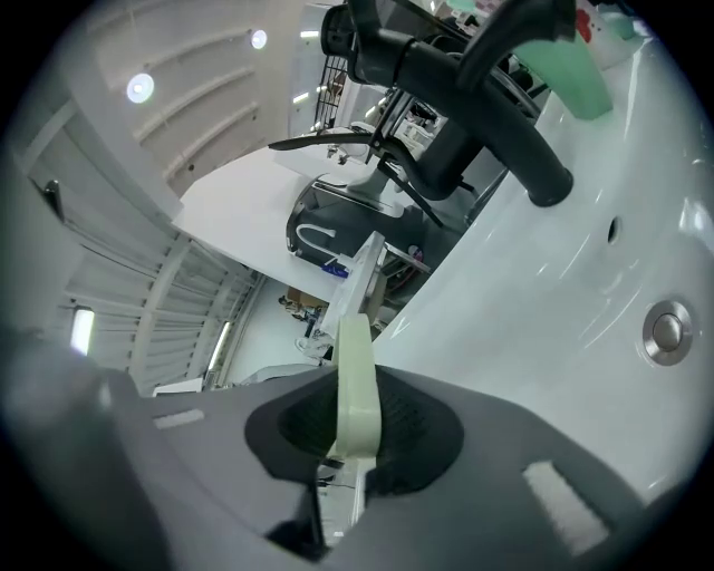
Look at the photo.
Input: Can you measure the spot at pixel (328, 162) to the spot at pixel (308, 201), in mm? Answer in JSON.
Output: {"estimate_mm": 1095}
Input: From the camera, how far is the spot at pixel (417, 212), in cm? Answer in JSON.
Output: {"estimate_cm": 138.3}
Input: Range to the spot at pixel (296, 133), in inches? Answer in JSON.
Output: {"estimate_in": 191.1}
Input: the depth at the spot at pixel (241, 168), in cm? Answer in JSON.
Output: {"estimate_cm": 219.1}
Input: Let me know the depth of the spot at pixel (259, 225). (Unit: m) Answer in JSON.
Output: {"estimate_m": 1.579}
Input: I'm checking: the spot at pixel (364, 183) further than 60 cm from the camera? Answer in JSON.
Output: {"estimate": true}
